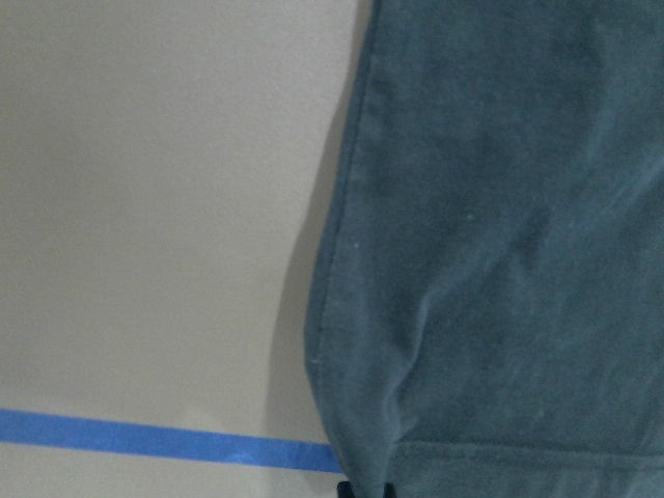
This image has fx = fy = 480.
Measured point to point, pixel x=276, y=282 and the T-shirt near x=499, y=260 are 69 millimeters apart.
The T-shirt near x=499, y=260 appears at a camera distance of 149 millimeters.
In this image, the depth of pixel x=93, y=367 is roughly 131 millimeters.
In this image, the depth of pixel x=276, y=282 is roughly 137 millimeters.
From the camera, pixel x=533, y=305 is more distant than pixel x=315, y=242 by 22 millimeters.
